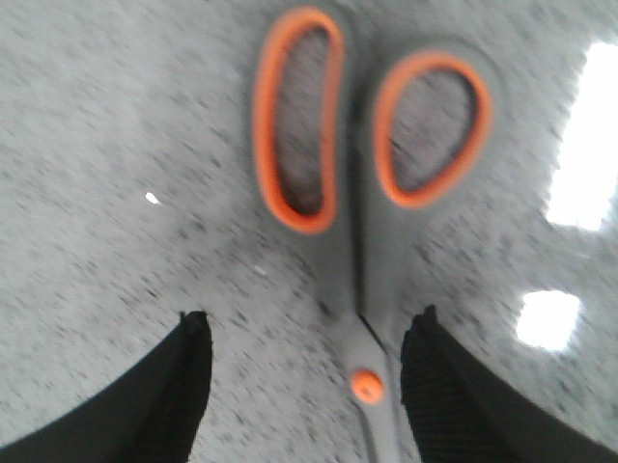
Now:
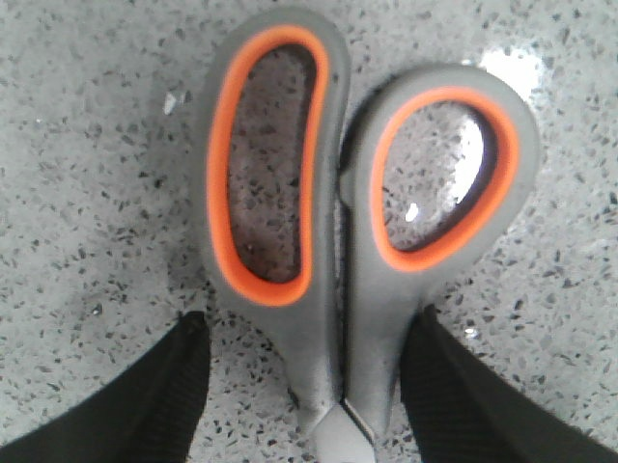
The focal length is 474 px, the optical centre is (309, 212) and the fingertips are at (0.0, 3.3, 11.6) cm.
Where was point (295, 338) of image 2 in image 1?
[323, 260]
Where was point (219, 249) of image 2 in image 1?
[266, 187]
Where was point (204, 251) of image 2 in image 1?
[255, 190]
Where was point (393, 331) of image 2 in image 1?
[398, 258]
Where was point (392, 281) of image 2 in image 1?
[397, 216]
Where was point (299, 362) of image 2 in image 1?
[327, 278]
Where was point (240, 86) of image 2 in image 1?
[281, 59]
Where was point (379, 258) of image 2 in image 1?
[387, 196]
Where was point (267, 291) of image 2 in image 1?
[302, 223]
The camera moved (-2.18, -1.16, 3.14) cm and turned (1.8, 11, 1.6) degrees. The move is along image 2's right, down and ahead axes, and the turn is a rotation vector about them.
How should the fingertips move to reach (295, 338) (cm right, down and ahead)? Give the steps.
Same point in image 1: (323, 260)
Lens distortion: small
Without the rotation = (323, 260) rotated by (-1.8, -11, -1.6) degrees = (233, 277)
Disparity in x = 233 − 295 = -62 px
Pixels from centre = 233 − 309 = -76 px
Depth = (focal length × move right − pixels from centre × move ahead) ÷ disparity = (474 × (-2.18) − (-76) × 3.14) ÷ (-62) = (-1033.32 − (-238.64)) ÷ (-62) = -794.68 ÷ (-62) = 12.8 cm
Right of the camera = (x − centre x) × depth ÷ focal length = (295 − 309) × 12.8 ÷ 474 = -0.4 cm
Down from the camera = (y − centre y) × depth ÷ focal length = (338 − 212) × 12.8 ÷ 474 = 3.4 cm
From the fingertips = (right, down, depth) − fingertips = (-0.4, 3.4, 12.8) − (0.0, 3.3, 11.6) = (-0.4, 0.1, 1.2) cm
Between the fingers? maybe
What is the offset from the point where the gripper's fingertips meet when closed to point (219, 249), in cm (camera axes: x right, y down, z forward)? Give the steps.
Same point in image 1: (266, 187)
Lens distortion: small
Without the rotation = (266, 187) rotated by (-1.8, -11, -1.6) degrees = (171, 204)
Disparity in x = 171 − 219 = -48 px
Pixels from centre = 171 − 309 = -138 px
Depth = (focal length × move right − pixels from centre × move ahead) ÷ disparity = (474 × (-2.18) − (-138) × 3.14) ÷ (-48) = (-1033.32 − (-433.32)) ÷ (-48) = -600 ÷ (-48) = 12.5 cm
Right of the camera = (x − centre x) × depth ÷ focal length = (219 − 309) × 12.5 ÷ 474 = -2.4 cm
Down from the camera = (y − centre y) × depth ÷ focal length = (249 − 212) × 12.5 ÷ 474 = 1.0 cm
From the fingertips = (right, down, depth) − fingertips = (-2.4, 1.0, 12.5) − (0.0, 3.3, 11.6) = (-2.4, -2.3, 0.9) cm
Between the fingers? no
